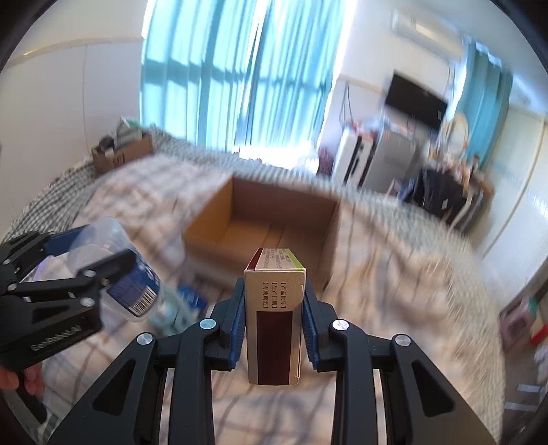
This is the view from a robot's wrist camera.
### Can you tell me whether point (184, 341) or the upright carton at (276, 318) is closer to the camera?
Point (184, 341) is nearer the lens.

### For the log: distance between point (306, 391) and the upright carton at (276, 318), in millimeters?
The distance is about 213mm.

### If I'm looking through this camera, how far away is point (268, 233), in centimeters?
It's roughly 44.3cm from the lens.

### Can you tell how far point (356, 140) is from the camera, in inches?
66.6in, roughly.

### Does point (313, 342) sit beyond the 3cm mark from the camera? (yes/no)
Yes.

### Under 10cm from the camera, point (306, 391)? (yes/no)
No.

